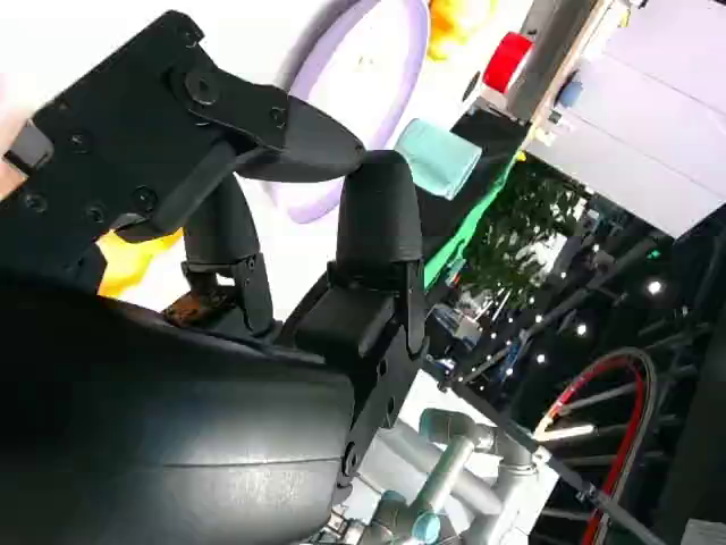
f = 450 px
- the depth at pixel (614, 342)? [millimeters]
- 3989 mm
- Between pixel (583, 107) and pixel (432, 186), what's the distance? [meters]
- 2.145 m
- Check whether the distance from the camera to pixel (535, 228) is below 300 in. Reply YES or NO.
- YES
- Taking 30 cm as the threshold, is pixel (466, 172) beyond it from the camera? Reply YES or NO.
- YES
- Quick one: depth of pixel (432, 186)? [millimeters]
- 560 mm
